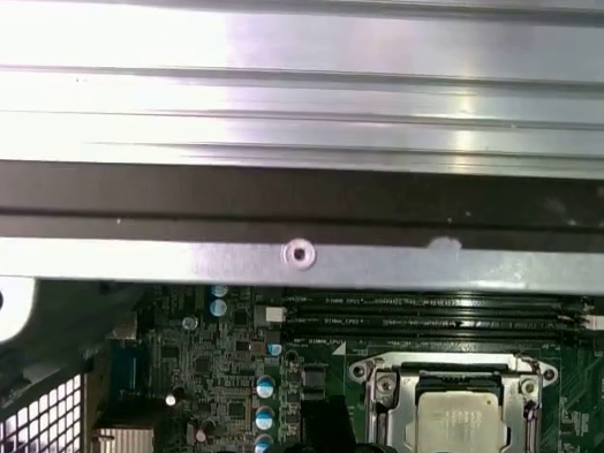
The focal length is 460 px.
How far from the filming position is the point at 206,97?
0.247 meters

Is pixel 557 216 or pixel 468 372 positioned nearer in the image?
pixel 557 216

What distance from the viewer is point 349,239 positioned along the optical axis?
0.236ft

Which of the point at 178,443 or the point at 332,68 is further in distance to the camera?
the point at 332,68

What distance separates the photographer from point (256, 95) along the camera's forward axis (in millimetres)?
248

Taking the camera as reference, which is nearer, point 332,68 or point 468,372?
point 468,372

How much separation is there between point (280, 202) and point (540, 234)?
1.63 inches

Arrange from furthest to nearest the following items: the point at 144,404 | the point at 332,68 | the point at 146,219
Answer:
the point at 332,68 → the point at 144,404 → the point at 146,219

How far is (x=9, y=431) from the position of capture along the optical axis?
132 millimetres

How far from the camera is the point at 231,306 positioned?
218 millimetres

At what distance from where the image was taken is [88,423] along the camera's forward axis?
18.0 centimetres

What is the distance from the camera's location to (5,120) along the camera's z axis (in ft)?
0.794

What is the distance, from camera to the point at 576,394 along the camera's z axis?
8.75 inches

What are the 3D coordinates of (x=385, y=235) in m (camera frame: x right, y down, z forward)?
(0.013, 0.001, 0.072)

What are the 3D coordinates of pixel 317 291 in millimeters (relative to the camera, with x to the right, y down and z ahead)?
(7, 31, 217)

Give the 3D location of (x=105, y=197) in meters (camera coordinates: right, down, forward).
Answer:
(-0.031, -0.004, 0.071)

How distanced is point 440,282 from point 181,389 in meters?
0.177

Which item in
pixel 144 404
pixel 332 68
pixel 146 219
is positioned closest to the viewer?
pixel 146 219

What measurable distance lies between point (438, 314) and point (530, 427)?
0.227ft

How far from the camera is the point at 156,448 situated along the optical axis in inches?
7.70

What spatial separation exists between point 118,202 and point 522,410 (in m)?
0.216

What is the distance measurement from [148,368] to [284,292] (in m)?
0.076

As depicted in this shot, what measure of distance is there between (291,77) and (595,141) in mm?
173
